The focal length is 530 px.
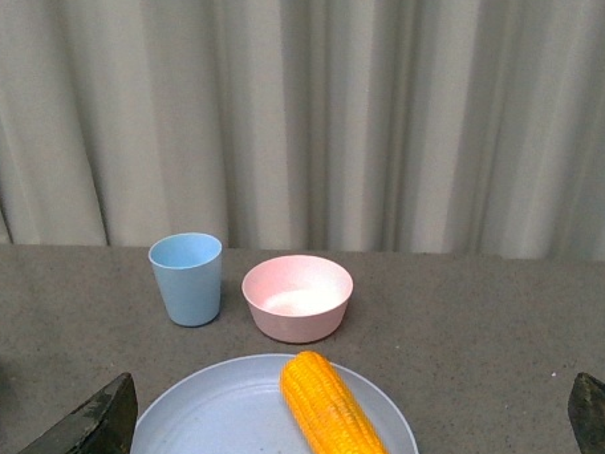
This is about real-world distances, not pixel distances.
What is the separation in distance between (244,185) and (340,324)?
246 millimetres

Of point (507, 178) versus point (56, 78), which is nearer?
point (56, 78)

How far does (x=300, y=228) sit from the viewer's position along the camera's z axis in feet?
2.42

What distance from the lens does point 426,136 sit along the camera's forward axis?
0.67 metres

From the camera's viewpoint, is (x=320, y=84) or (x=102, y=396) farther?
(x=320, y=84)

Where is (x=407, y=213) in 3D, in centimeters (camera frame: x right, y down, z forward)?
(14.5, -1.8, 73.2)

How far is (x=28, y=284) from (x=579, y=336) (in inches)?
25.79

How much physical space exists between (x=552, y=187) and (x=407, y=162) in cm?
18.5

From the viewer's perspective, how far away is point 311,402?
408 mm

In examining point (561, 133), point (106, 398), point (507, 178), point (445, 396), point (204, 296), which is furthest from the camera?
point (507, 178)

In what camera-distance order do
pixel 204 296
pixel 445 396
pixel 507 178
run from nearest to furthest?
pixel 445 396 < pixel 204 296 < pixel 507 178

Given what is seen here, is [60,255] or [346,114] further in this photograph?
[60,255]

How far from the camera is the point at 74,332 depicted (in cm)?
57.2

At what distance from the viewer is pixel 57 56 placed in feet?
2.10

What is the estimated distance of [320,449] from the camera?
1.259ft

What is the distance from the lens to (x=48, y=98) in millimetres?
650

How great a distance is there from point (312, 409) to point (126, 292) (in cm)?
33.2

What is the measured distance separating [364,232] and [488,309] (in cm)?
20.4

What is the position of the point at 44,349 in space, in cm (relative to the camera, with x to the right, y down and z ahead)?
(-27.3, 13.0, 54.6)

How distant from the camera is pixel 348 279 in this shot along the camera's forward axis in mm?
582

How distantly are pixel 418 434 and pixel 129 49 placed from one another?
0.52 metres

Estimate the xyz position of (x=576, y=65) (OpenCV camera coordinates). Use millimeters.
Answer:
(309, -181, 609)

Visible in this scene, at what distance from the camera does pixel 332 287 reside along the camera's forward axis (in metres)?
0.61
